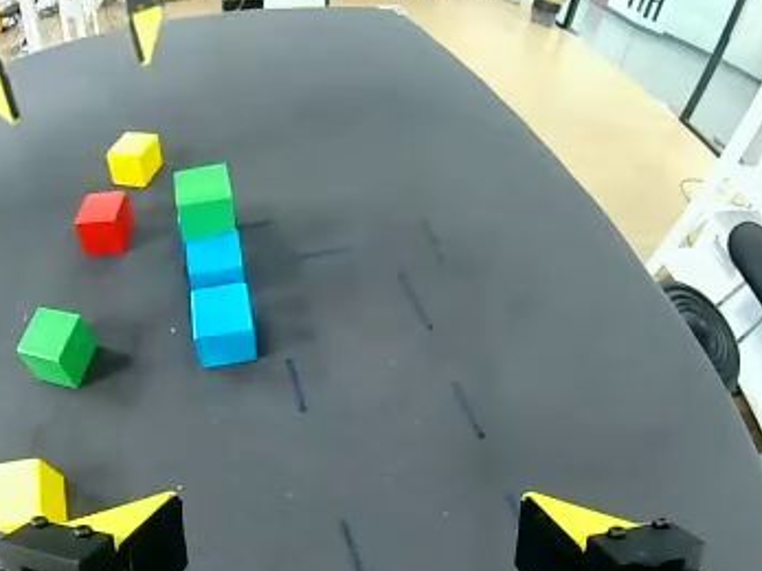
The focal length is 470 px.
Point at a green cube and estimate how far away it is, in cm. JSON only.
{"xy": [58, 341], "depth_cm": 19.8}
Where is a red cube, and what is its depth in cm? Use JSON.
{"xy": [106, 216], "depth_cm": 24.9}
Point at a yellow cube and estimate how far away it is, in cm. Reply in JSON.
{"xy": [25, 486], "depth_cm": 15.5}
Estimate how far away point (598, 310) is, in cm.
29.7
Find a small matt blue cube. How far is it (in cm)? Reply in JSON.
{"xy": [225, 330], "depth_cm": 21.6}
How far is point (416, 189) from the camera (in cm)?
34.1
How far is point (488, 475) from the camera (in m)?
0.223
